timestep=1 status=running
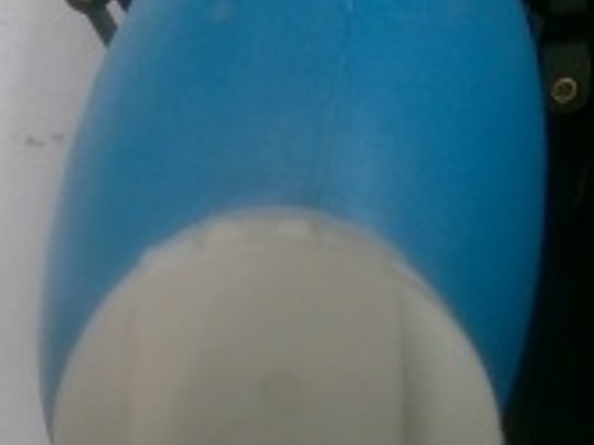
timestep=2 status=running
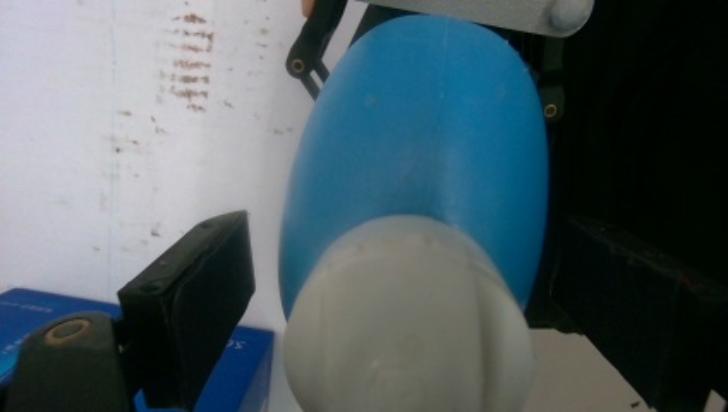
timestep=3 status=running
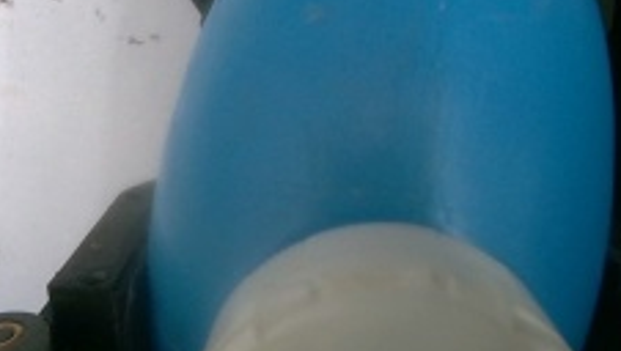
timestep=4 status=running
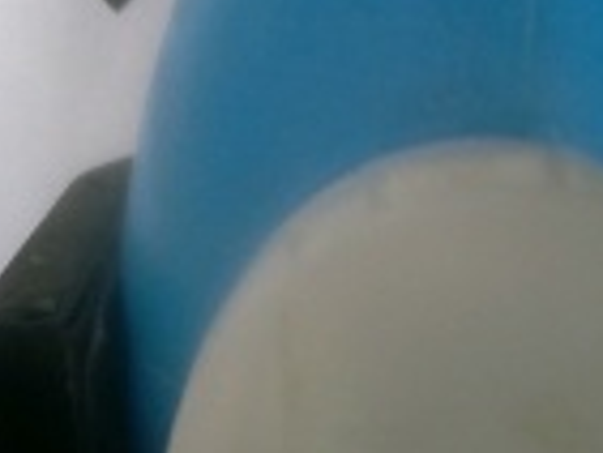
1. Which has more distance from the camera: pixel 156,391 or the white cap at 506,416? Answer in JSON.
{"answer": "pixel 156,391"}
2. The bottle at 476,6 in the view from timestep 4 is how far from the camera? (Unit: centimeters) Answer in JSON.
{"answer_cm": 6.4}
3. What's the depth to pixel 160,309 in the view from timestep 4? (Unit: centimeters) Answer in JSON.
{"answer_cm": 7.7}
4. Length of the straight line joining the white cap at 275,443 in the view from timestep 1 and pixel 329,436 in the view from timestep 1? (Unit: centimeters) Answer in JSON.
{"answer_cm": 0.5}
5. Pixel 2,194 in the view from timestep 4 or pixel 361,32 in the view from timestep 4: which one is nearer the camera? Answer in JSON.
{"answer": "pixel 361,32 in the view from timestep 4"}
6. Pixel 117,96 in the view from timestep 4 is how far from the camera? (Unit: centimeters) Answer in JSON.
{"answer_cm": 31.7}
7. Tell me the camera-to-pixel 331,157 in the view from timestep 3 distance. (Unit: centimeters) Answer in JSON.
{"answer_cm": 6.6}
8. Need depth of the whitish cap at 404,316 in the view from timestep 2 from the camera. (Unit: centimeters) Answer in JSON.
{"answer_cm": 6.5}
